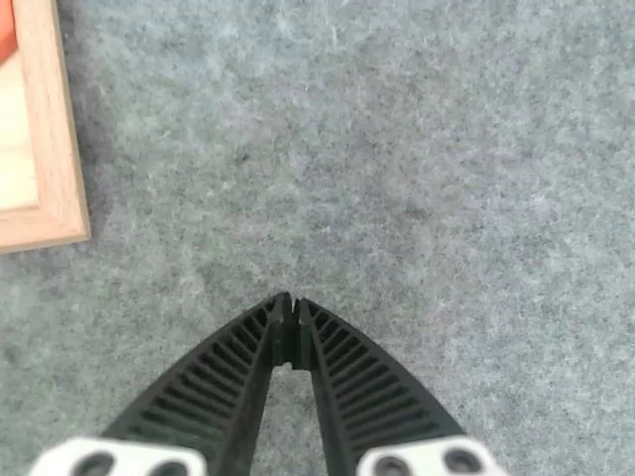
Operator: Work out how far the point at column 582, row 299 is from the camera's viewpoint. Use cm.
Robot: 17.7 cm.
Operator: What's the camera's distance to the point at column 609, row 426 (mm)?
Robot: Somewhere near 172 mm.
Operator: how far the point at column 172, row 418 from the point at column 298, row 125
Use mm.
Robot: ~104 mm
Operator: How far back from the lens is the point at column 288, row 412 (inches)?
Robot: Approximately 5.6 in.
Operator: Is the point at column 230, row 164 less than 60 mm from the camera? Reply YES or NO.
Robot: NO
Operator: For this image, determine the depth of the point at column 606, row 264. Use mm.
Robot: Maybe 183 mm.
